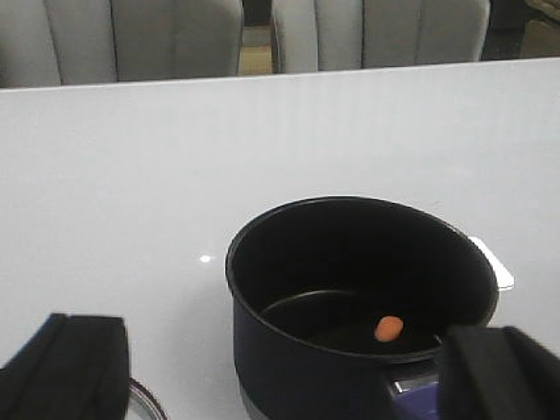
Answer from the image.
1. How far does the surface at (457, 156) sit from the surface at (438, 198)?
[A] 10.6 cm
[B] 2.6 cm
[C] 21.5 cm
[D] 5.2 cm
A
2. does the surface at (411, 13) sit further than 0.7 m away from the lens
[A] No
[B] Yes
B
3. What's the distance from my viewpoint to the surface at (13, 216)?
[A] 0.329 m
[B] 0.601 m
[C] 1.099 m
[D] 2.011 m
B
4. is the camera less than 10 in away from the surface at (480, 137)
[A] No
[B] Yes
A
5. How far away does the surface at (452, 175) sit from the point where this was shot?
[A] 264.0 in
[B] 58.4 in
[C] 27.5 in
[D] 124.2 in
C
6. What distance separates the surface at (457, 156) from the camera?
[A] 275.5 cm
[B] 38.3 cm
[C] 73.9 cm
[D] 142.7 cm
C
